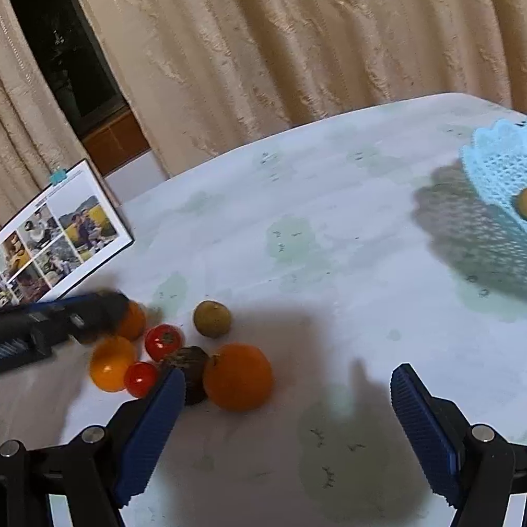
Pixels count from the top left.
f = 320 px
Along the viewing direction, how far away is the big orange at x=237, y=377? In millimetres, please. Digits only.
159

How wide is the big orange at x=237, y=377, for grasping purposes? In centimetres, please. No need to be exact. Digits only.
4

